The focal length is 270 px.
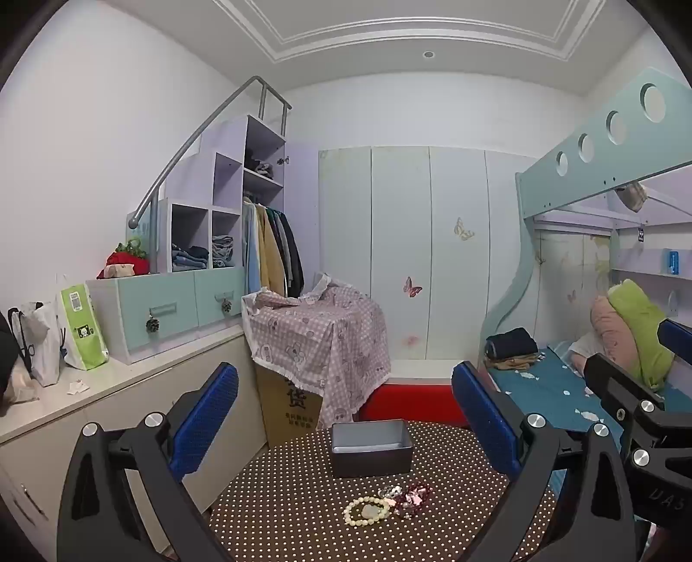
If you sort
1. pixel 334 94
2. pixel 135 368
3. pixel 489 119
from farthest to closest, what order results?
pixel 334 94 → pixel 489 119 → pixel 135 368

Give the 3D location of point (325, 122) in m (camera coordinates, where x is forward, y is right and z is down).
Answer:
(1.803, -0.173, -1.308)

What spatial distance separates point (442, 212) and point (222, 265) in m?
1.388

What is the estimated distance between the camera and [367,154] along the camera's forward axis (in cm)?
173.4

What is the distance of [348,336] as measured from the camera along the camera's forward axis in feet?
4.035

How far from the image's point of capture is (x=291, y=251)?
1701mm

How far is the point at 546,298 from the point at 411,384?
1.146m

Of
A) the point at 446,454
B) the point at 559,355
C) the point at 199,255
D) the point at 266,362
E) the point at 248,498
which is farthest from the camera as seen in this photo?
the point at 559,355

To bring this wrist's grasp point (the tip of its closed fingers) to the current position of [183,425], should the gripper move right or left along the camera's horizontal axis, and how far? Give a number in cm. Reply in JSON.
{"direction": "left", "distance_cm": 5.3}

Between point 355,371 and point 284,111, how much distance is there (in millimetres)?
1899

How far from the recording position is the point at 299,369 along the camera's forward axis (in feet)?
3.623

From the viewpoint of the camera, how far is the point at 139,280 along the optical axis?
0.727 metres

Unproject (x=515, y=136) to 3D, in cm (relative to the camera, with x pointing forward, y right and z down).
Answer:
(145.5, 125.1, -114.2)

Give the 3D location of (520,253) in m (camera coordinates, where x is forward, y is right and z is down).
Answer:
(1.528, 1.173, -0.243)

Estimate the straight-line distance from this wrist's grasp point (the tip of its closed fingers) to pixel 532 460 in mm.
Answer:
97

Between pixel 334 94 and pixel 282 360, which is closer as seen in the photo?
pixel 282 360

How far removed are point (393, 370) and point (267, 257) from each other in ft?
3.396

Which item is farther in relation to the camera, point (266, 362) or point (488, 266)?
point (488, 266)

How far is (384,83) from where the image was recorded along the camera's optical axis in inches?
65.24

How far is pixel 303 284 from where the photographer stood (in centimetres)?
181.7

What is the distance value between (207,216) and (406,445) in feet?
3.910

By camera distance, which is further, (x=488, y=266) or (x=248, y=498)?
(x=488, y=266)

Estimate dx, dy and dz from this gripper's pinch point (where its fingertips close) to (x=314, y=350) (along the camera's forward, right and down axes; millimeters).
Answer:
(959, -136, 217)

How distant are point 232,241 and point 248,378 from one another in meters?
0.722

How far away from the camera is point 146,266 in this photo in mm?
828

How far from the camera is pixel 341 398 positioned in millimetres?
1063

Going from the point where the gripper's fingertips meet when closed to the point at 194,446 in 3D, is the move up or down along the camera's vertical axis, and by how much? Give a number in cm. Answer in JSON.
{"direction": "down", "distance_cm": 1.8}
